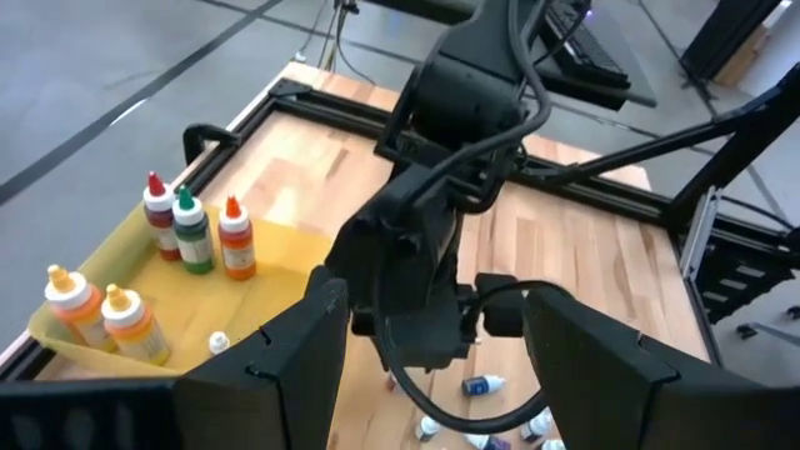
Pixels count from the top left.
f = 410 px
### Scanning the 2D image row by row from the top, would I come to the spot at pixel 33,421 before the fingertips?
no

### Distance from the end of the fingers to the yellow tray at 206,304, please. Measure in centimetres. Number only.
41.1

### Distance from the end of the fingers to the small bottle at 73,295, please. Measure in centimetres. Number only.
34.5

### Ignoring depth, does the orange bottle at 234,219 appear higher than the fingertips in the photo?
yes

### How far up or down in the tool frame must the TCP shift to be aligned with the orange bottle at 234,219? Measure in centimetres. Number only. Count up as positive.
-7.6

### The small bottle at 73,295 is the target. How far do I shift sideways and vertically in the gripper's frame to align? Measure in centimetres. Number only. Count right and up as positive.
(-27.4, -10.3)

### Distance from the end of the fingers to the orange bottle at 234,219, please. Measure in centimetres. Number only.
35.4

